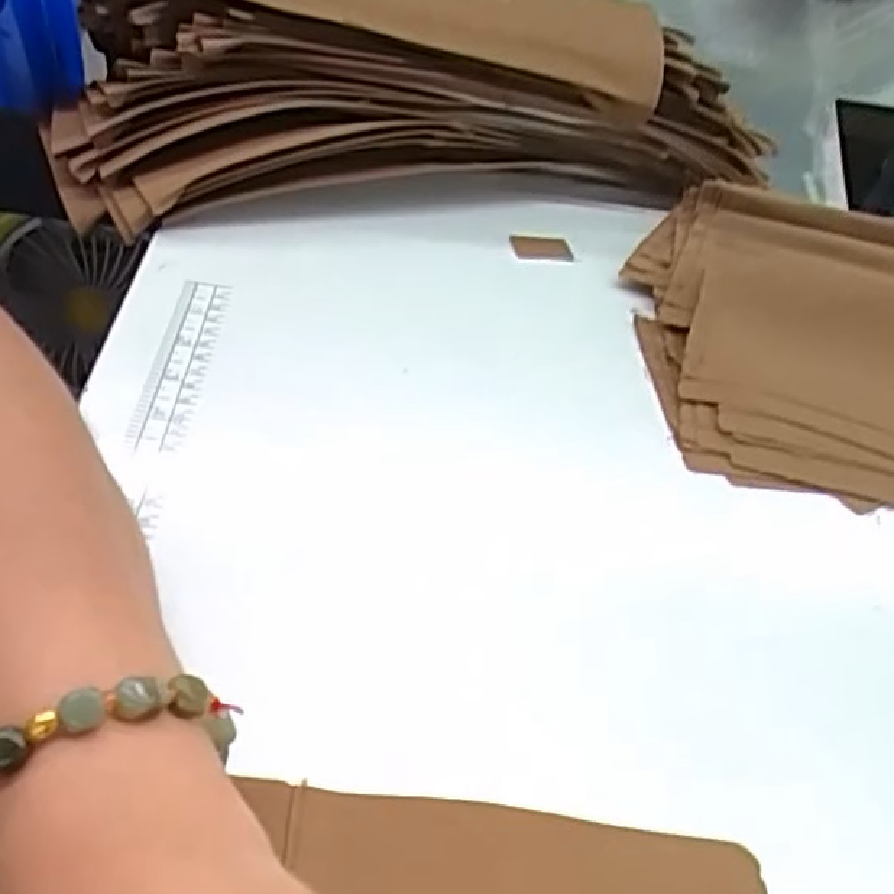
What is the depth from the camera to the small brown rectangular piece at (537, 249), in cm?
50.6
